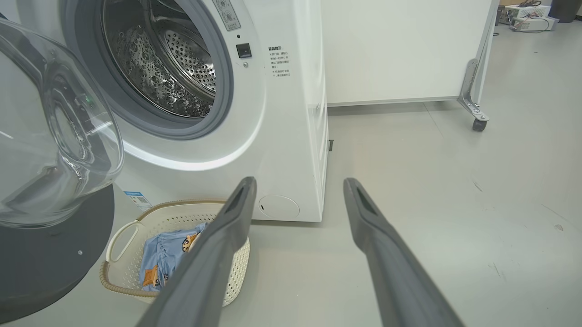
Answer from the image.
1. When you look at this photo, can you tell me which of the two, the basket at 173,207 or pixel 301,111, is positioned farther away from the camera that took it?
The basket at 173,207.
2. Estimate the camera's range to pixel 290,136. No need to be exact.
425 mm.
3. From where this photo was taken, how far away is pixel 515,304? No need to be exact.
402 mm.
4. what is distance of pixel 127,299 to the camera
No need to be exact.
530 mm.
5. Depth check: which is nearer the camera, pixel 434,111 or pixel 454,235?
Pixel 454,235.
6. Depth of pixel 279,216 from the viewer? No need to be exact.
601 mm.
